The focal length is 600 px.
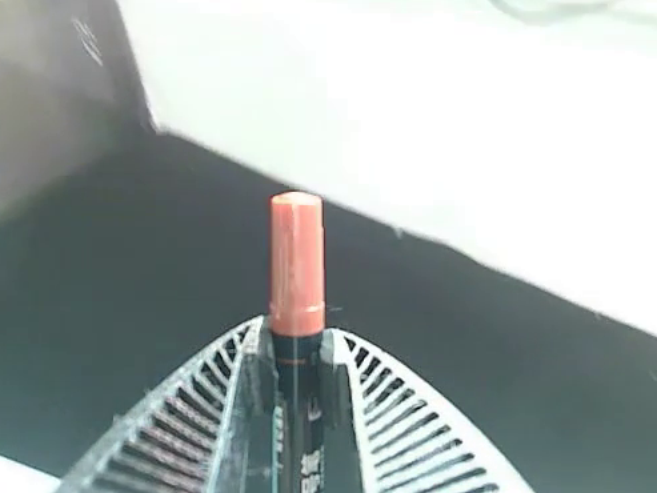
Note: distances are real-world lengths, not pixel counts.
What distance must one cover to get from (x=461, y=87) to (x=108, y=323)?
367 millimetres

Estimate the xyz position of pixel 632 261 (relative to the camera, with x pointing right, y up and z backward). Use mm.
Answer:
(219, -11, -442)

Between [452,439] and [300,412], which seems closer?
[452,439]

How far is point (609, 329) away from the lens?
0.487m

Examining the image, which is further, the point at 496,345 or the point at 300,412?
the point at 496,345

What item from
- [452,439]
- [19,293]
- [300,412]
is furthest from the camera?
[19,293]

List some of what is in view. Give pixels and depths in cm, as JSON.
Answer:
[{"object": "red-brown cap", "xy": [297, 255], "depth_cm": 12.6}]

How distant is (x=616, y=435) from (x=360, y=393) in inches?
14.92

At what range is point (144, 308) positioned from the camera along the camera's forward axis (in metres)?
0.560

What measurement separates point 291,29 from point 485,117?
19.3 centimetres

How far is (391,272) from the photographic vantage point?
1.848 ft

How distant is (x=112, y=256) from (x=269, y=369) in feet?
1.777

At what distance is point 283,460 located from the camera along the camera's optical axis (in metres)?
0.133

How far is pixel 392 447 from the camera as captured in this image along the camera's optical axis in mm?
94

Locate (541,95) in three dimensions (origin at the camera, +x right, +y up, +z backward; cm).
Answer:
(14.0, 9.9, -40.0)

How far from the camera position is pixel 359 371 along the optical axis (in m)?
0.112

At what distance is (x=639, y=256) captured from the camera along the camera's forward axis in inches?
17.09

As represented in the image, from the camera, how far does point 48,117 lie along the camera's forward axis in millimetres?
618
